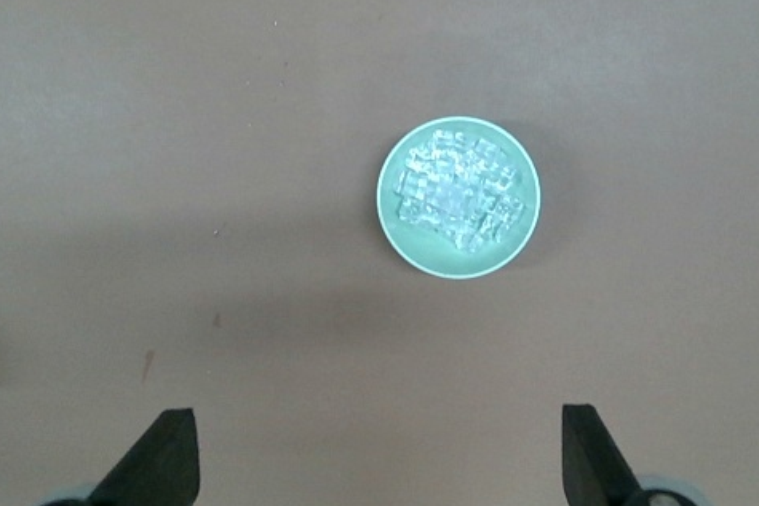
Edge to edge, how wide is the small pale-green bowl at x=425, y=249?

I'd put it at 5.4 inches.

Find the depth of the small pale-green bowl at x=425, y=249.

The camera is 21.2 inches from the small pale-green bowl at x=425, y=249.

